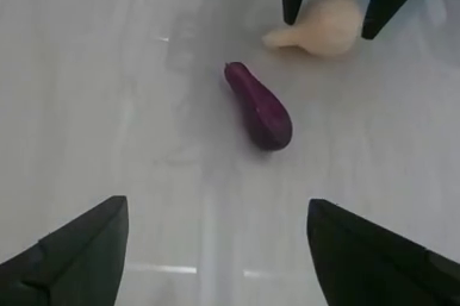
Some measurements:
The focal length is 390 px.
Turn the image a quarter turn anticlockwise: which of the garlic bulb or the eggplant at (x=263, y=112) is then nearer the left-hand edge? The garlic bulb
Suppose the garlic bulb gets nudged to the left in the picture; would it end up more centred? Yes
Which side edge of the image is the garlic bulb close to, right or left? Right
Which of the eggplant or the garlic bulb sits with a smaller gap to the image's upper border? The garlic bulb
